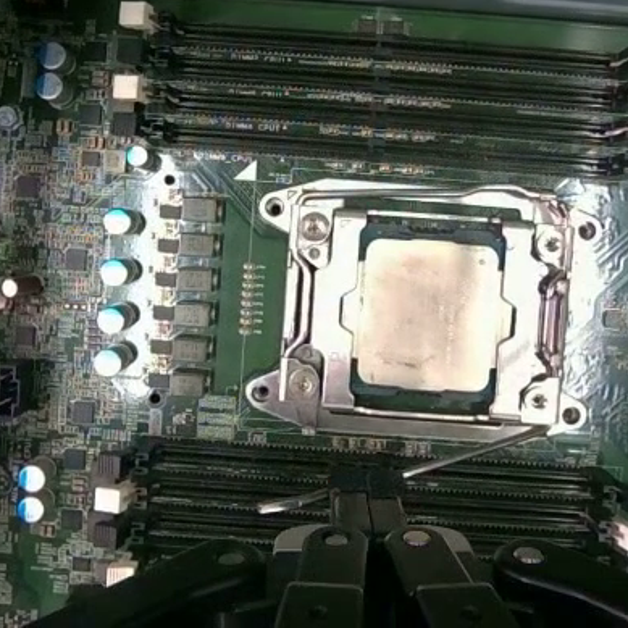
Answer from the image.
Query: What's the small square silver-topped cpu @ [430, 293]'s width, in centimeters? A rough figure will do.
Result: roughly 4 centimeters
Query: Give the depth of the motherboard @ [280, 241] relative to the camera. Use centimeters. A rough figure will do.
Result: 20 centimeters or so.
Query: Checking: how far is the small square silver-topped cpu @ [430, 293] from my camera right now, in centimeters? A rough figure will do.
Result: Maybe 19 centimeters.
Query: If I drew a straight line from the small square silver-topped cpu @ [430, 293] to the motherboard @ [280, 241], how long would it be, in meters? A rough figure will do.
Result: Close to 0.05 meters.
